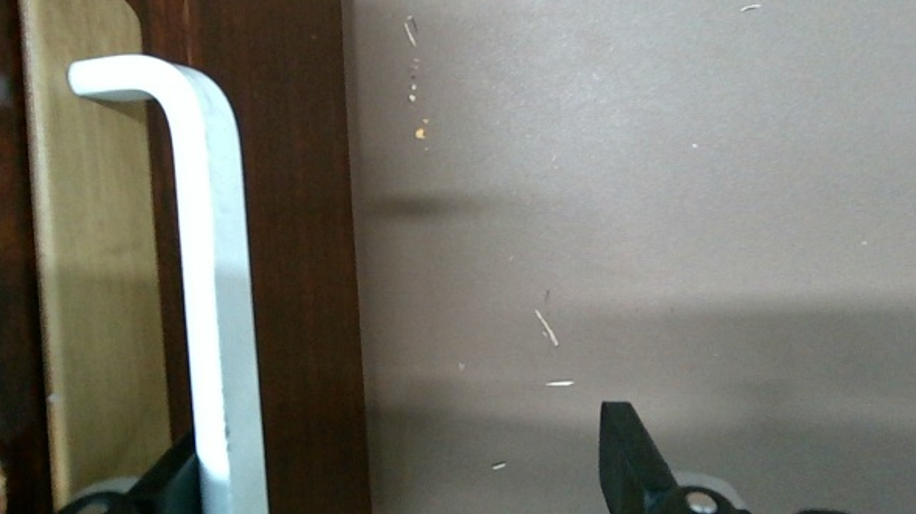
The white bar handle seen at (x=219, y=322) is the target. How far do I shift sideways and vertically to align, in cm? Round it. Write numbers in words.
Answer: four centimetres left and four centimetres up
